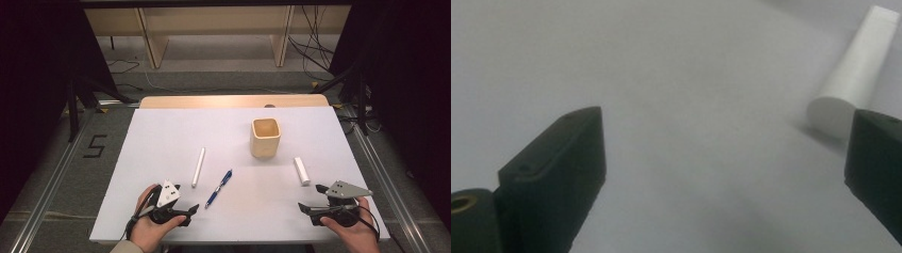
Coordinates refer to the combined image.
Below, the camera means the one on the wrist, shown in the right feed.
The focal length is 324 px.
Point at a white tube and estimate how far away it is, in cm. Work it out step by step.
Pixel: (855, 70)
Edges: (839, 60), (876, 83)
Span in the image = sqrt((876 - 839)**2 + (83 - 60)**2) = 44 px
True span ~ 2.0 cm
Distance = focal length * true span / span in the image = 324 * 2.0 / 44 = 14.7 cm
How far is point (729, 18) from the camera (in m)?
0.22
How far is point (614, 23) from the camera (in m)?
0.21
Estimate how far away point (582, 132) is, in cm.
8.1
